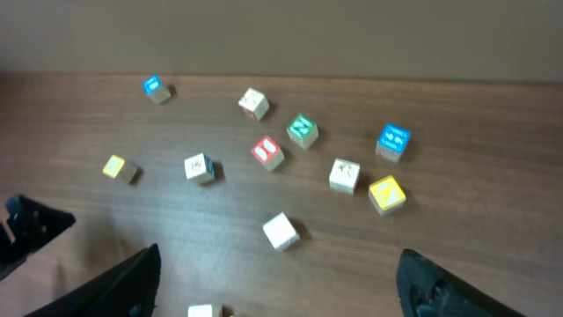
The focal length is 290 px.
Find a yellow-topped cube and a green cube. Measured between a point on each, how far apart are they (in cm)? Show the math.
Yellow-topped cube: pixel (386, 194), depth ≈ 32.3 cm
Green cube: pixel (303, 130), depth ≈ 37.9 cm
Difference across the image ≈ 11.9 cm
Depth difference = 37.9 − 32.3 = 5.6 cm
Straight-line distance = √(difference across the image² + depth difference²) = √(11.9² + 5.6²) = 13.2 cm
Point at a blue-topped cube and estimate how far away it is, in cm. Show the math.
Location: (393, 140)
Opposite edges: (384, 158), (400, 126)
Span in the image = √((400 − 384)² + (158 − 126)²) = 36 px
Actual span ≈ 4.4 cm
Distance = focal length × actual span ÷ span in the image = 290 × 4.4 ÷ 36 = 35.4 cm
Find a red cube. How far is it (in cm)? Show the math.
Location: (267, 151)
Opposite edges: (257, 142), (279, 164)
Span in the image = √((279 − 257)² + (164 − 142)²) = 31 px
Actual span ≈ 4.3 cm
Distance = focal length × actual span ÷ span in the image = 290 × 4.3 ÷ 31 = 40.2 cm
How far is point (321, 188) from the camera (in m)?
0.37
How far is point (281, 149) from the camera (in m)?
0.41
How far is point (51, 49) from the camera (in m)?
0.54
